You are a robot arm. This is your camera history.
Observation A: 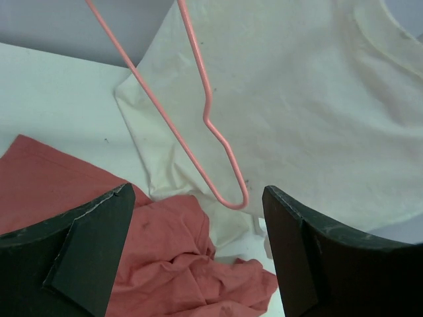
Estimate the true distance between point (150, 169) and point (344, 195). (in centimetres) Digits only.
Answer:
32.5
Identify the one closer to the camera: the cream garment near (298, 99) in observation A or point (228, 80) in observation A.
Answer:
cream garment near (298, 99) in observation A
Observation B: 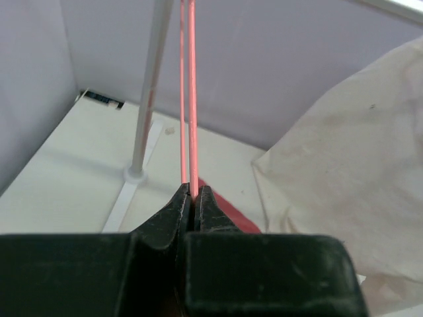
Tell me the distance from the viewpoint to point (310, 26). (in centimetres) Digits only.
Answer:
51.8
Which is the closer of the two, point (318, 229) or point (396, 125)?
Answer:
point (396, 125)
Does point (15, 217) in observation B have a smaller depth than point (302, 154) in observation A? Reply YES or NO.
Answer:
NO
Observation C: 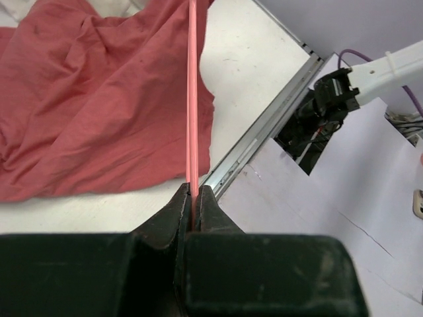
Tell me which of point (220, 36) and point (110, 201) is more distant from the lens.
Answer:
point (220, 36)
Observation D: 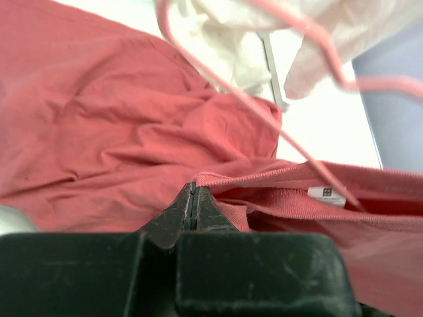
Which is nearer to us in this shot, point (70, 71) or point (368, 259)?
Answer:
point (368, 259)
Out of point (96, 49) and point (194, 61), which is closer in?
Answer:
point (96, 49)
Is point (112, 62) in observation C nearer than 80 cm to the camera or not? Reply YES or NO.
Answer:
YES
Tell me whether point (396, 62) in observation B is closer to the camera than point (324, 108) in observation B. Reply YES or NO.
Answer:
YES
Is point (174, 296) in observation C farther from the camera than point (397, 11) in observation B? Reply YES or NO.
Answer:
NO
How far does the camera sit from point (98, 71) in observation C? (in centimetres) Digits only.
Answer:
43.2
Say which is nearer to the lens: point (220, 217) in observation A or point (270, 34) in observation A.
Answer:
point (270, 34) in observation A
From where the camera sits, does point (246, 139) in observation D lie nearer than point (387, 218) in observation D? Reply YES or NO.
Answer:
NO
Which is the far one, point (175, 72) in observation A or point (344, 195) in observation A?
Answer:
point (175, 72) in observation A
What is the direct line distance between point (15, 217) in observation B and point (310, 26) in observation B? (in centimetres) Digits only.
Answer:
70.8
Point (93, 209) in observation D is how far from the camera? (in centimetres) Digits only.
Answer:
28.0
